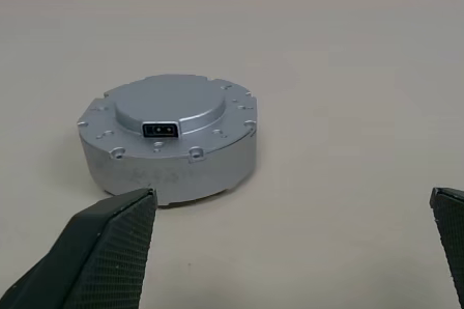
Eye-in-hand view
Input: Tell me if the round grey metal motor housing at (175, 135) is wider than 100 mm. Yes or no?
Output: no
